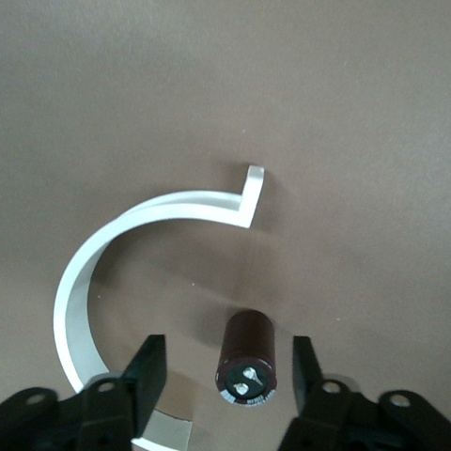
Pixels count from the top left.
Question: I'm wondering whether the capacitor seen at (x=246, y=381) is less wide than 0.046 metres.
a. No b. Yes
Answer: b

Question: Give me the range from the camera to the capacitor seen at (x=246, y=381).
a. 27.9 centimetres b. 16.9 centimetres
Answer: b

